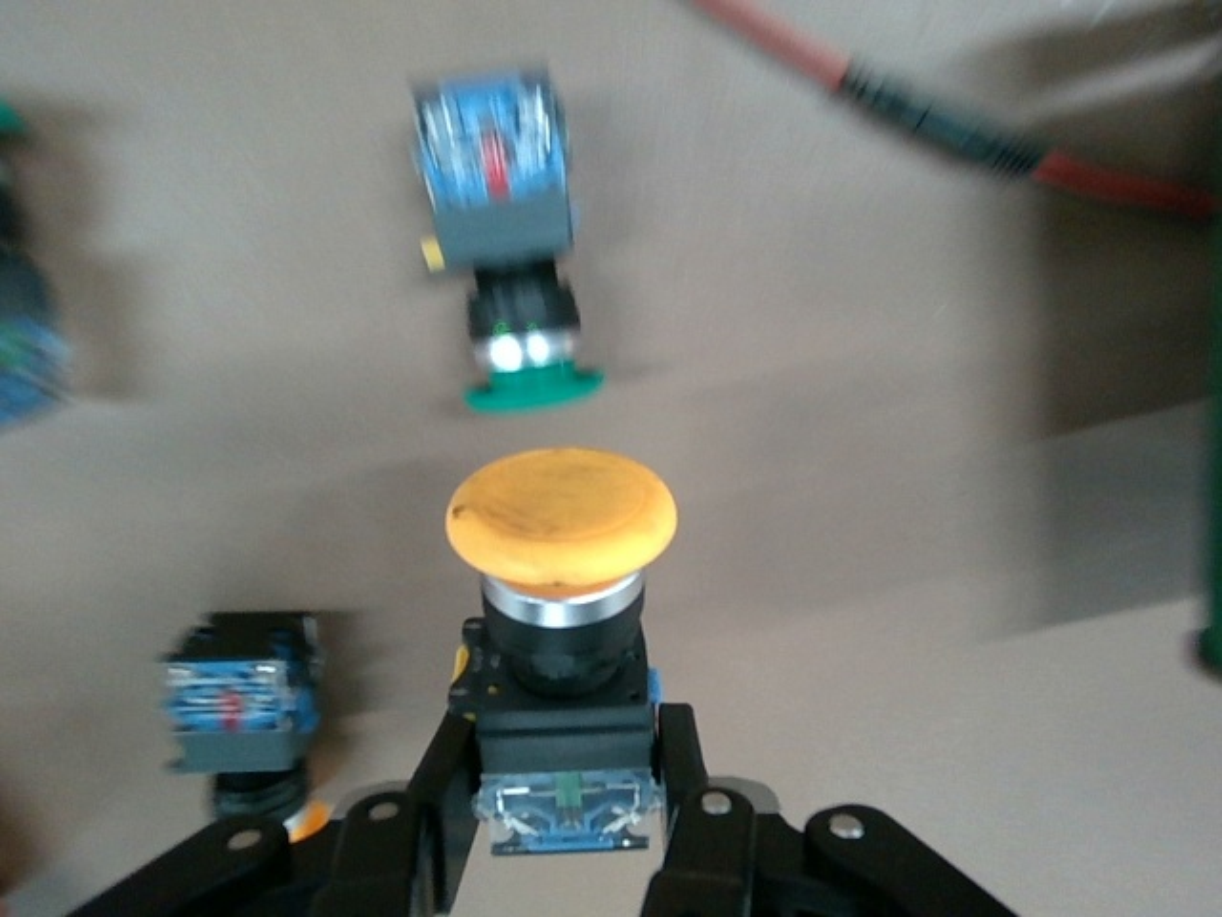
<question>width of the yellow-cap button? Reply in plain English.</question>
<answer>The breadth of the yellow-cap button is about 3.9 cm.</answer>
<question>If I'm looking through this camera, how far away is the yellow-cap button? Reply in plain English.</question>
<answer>The distance from the camera to the yellow-cap button is 12.2 cm.</answer>
